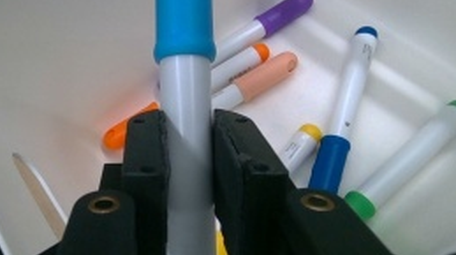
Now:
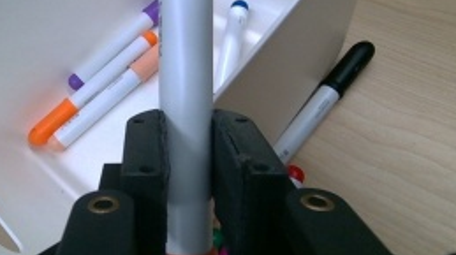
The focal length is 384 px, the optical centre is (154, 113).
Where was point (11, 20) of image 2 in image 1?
[120, 6]
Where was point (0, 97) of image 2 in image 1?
[86, 91]
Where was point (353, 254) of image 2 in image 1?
on the gripper
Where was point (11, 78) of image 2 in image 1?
[102, 71]
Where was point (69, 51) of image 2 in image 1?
hidden
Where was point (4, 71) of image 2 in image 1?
[97, 62]
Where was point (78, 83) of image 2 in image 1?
hidden
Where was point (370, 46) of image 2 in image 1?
out of view
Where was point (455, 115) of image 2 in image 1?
out of view
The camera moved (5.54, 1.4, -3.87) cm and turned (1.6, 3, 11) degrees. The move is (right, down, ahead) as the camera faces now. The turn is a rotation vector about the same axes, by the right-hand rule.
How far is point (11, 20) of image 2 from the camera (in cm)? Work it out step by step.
Same point in image 1: (120, 6)
Lens distortion: small
Corrected for the turn = (120, 6) rotated by (-1.6, -3, -11) degrees = (81, 27)
Shift in x = 81 - 11 = 70 px
Pixels from centre = 81 - 154 = -73 px
Depth = (focal length × move right - pixels from centre × move ahead) / shift = (384 × 5.54 - (-73) × (-3.87)) / 70 = (2127.36 - 282.51) / 70 = 1844.85 / 70 = 26.4 cm
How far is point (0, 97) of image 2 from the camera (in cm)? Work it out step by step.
Same point in image 1: (86, 91)
Lens distortion: small
Corrected for the turn = (86, 91) rotated by (-1.6, -3, -11) degrees = (63, 117)
Shift in x = 63 - 0 = 63 px
Pixels from centre = 63 - 154 = -91 px
Depth = (focal length × move right - pixels from centre × move ahead) / shift = (384 × 5.54 - (-91) × (-3.87)) / 63 = (2127.36 - 352.17) / 63 = 1775.19 / 63 = 28.2 cm
